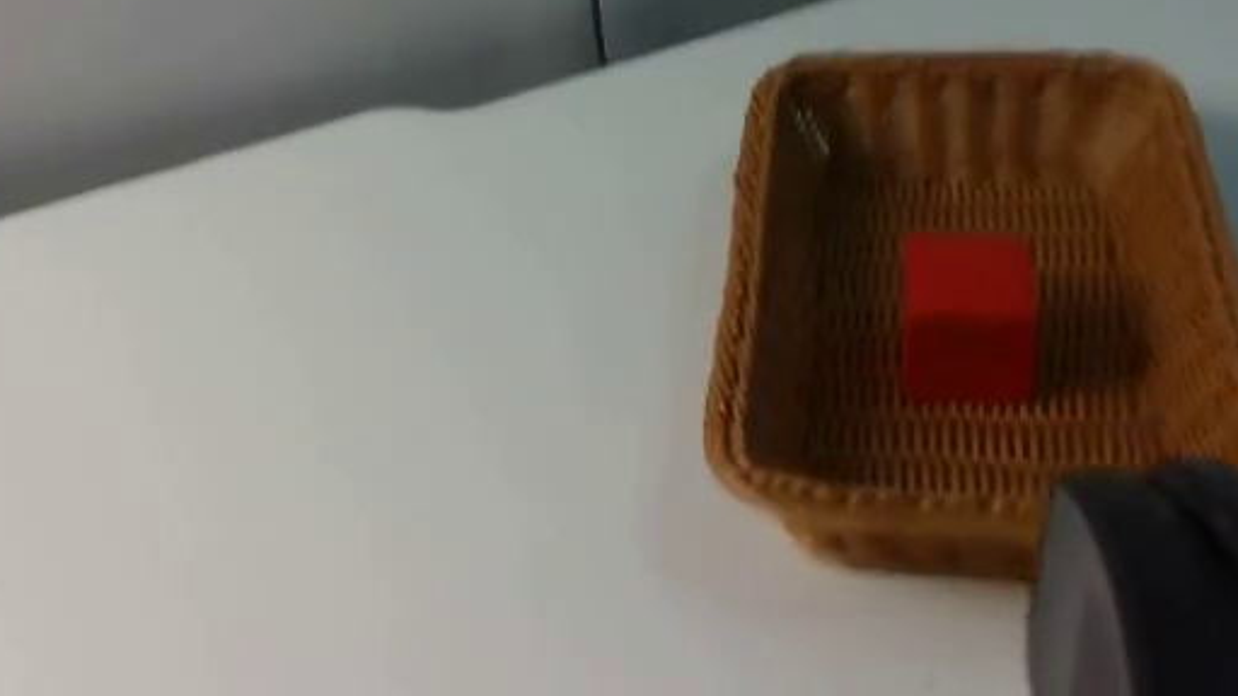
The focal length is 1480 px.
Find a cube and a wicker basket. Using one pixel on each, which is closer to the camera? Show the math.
Cube: pixel (968, 283), depth ~ 61.0 cm
Wicker basket: pixel (1072, 153), depth ~ 72.0 cm
Depths: 61.0 < 72.0
Answer: cube
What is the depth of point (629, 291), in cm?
71.2
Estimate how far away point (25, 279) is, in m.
0.776
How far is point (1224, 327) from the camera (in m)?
0.572
